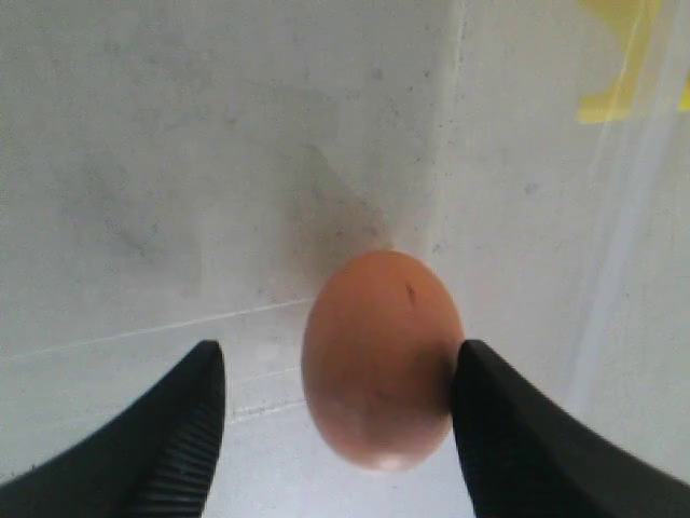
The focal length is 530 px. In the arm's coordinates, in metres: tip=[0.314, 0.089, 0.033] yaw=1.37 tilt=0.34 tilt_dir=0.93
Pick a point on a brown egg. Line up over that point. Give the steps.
Brown egg: pixel (384, 329)
Spot straight below the gripper: (340, 377)
Gap right in the image ~ 0.010 m
Gap up in the image ~ 0.011 m
Image right, in the arm's axes = (cos(yaw), sin(yaw)) = (cos(1.37), sin(1.37)) = (0.199, 0.980)
Image up, in the arm's axes = (-sin(yaw), cos(yaw)) = (-0.980, 0.199)
Move = gap right * image right + gap up * image up = 0.010 * (0.199, 0.980) + 0.011 * (-0.980, 0.199) = (-0.009, 0.012) m
Target = tip + move = (0.314, 0.089) + (-0.009, 0.012) = (0.305, 0.101) m
Distance to move = sqrt((-0.009)**2 + 0.012**2) = 0.015 m
Lined up before moving (within 0.02 m)? 0.015 < 0.02, so yes
